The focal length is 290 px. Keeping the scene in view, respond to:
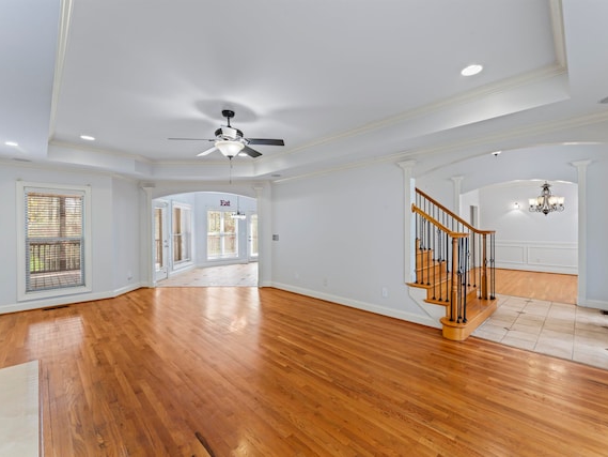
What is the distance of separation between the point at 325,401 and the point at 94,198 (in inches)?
219

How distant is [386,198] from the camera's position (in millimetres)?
4471

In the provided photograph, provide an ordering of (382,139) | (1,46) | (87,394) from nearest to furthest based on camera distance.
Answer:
1. (1,46)
2. (87,394)
3. (382,139)

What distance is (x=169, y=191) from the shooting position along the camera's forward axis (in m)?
6.69

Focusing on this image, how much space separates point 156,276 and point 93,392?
5.38 m

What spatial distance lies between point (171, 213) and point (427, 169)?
710 cm

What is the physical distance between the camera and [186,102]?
3154mm

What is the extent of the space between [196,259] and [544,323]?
9102 millimetres

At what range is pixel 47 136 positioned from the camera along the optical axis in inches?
140

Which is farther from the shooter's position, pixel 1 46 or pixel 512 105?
pixel 512 105

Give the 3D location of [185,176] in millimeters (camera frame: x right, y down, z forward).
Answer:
(-2399, -1069, 6021)

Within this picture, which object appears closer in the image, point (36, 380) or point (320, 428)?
point (320, 428)

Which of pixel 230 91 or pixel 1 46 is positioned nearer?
pixel 1 46

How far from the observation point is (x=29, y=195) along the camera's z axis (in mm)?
5062

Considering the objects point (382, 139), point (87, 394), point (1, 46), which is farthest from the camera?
point (382, 139)

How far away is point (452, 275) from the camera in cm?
368

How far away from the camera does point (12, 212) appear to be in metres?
4.85

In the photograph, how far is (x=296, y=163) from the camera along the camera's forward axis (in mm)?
4972

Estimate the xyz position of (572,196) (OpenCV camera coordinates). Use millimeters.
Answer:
(7462, -897, 7833)

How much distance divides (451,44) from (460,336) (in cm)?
309

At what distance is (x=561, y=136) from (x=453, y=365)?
2.61m

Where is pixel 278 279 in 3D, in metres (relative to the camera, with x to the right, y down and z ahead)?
(-0.56, 1.13, 6.49)

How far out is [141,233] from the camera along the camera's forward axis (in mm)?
6561
